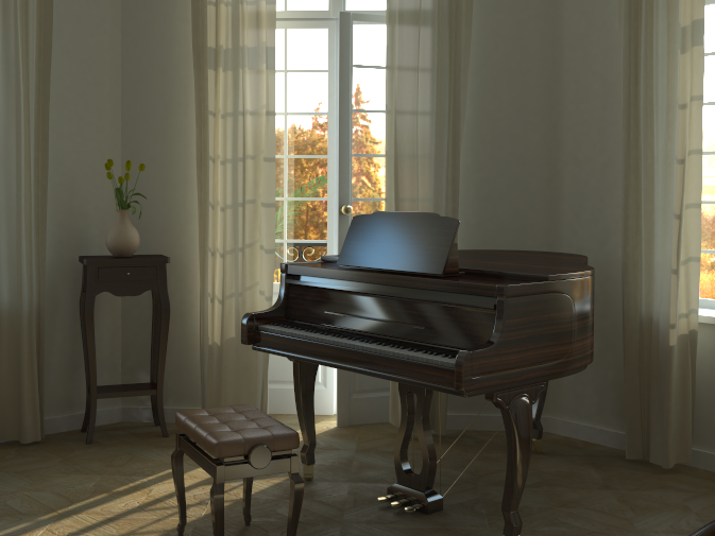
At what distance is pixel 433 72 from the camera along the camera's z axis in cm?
584

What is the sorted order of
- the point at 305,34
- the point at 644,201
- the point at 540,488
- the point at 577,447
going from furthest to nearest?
the point at 305,34, the point at 577,447, the point at 644,201, the point at 540,488

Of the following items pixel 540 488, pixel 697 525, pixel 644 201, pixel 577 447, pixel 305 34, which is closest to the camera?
pixel 697 525

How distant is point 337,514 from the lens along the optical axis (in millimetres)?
4542

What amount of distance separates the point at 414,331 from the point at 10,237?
2671mm

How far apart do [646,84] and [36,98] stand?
11.7 feet

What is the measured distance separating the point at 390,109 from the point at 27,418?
114 inches

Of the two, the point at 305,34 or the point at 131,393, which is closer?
the point at 131,393

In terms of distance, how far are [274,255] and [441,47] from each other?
167 centimetres

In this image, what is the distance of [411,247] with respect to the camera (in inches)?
172

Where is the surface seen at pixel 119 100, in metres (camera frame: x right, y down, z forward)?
(-1.56, -1.10, 6.10)

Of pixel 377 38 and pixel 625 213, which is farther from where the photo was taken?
pixel 377 38

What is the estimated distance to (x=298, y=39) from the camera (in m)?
6.33

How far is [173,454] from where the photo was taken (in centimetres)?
420

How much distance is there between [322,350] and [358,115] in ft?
7.23

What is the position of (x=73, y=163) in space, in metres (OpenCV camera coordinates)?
(-1.80, -0.66, 5.92)

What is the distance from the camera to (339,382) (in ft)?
20.2

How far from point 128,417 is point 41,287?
1.12 meters

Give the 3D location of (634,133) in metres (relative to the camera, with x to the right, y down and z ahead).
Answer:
(1.57, -0.77, 5.35)

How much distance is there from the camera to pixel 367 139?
6.14 m

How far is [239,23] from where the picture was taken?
5.87 metres

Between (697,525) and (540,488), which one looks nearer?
(697,525)

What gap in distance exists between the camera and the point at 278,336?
4640mm
